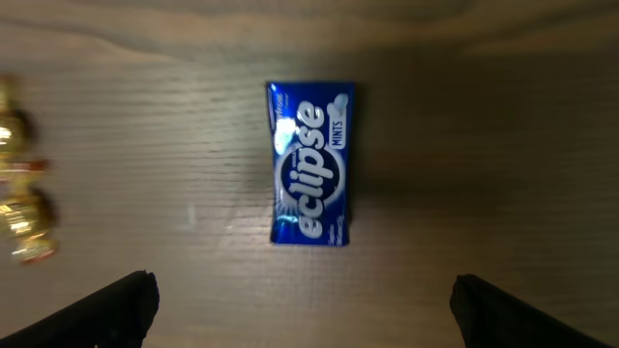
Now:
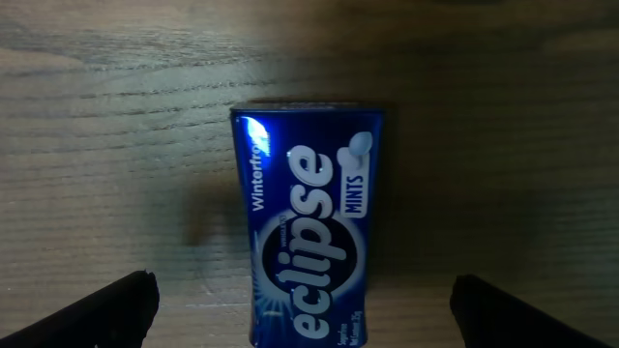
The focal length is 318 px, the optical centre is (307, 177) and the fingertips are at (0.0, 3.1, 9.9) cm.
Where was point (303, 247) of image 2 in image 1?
[305, 168]
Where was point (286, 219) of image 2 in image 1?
[296, 148]
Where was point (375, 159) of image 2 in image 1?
[350, 111]
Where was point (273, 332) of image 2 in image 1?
[285, 230]
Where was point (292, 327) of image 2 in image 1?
[298, 226]
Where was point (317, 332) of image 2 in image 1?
[314, 230]
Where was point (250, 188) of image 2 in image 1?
[274, 127]
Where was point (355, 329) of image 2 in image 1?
[339, 230]
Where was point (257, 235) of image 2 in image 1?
[278, 158]
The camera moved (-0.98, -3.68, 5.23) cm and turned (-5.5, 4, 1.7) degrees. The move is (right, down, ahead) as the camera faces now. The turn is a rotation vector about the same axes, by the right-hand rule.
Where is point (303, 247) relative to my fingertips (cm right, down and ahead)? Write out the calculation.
Match in image 1: (305, 168)
Lens distortion: small
Corrected for the turn = (305, 168) rotated by (5.5, -4, -1.7) degrees = (282, 138)
Shift in y = 138 − 247 = -109 px
Pixels from centre = 138 − 177 = -39 px
Depth = (focal length × move down − pixels from centre × move ahead) / shift = (318 × (-3.68) − (-39) × 5.23) / (-109) = (-1170.24 − (-203.97)) / (-109) = -966.27 / (-109) = 8.9 cm
Right of the camera = (x − centre x) × depth / focal length = (303 − 307) × 8.9 / 318 = -0.1 cm
Down from the camera = (y − centre y) × depth / focal length = (247 − 177) × 8.9 / 318 = 2.0 cm
From the fingertips = (right, down, depth) − fingertips = (-0.1, 2.0, 8.9) − (0.0, 3.1, 9.9) = (-0.1, -1.1, -1.0) cm
Between the fingers? maybe
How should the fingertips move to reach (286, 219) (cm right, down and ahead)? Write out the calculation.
Match in image 1: (296, 148)
Lens distortion: small
Corrected for the turn = (296, 148) rotated by (5.5, -4, -1.7) degrees = (272, 117)
Shift in y = 117 − 219 = -102 px
Pixels from centre = 117 − 177 = -60 px
Depth = (focal length × move down − pixels from centre × move ahead) / shift = (318 × (-3.68) − (-60) × 5.23) / (-102) = (-1170.24 − (-313.8)) / (-102) = -856.44 / (-102) = 8.4 cm
Right of the camera = (x − centre x) × depth / focal length = (286 − 307) × 8.4 / 318 = -0.6 cm
Down from the camera = (y − centre y) × depth / focal length = (219 − 177) × 8.4 / 318 = 1.1 cm
From the fingertips = (right, down, depth) − fingertips = (-0.6, 1.1, 8.4) − (0.0, 3.1, 9.9) = (-0.6, -2.0, -1.5) cm
Between the fingers? no
